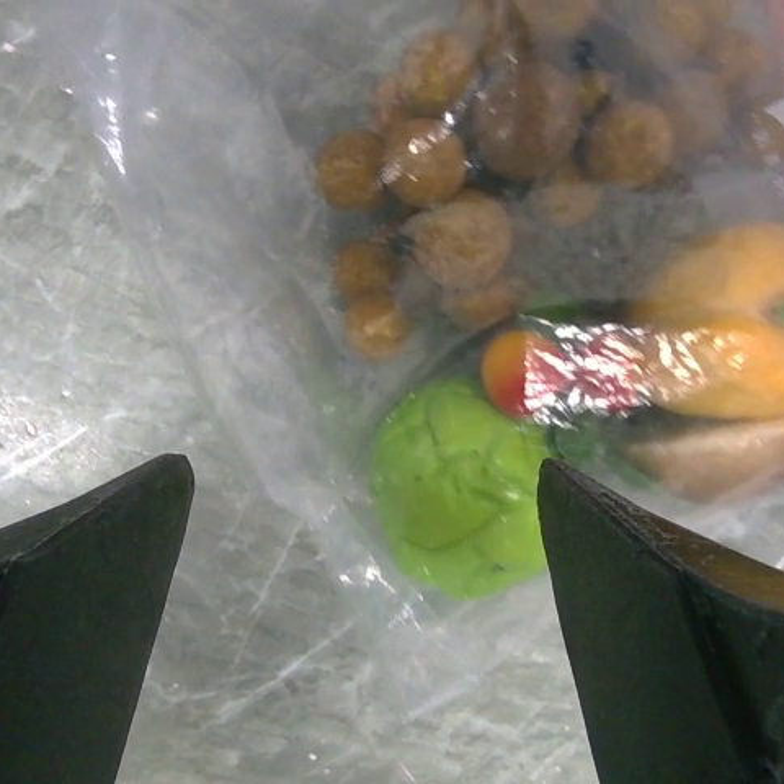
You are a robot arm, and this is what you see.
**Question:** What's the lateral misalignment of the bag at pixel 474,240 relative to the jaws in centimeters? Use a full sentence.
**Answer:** The lateral move that lines the hand up with the bag at pixel 474,240 is 2.2 cm to the right.

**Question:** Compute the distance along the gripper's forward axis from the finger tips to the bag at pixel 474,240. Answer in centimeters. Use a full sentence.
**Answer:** Measured along the approach axis, the fingertips are short of the bag at pixel 474,240 by 6.2 cm.

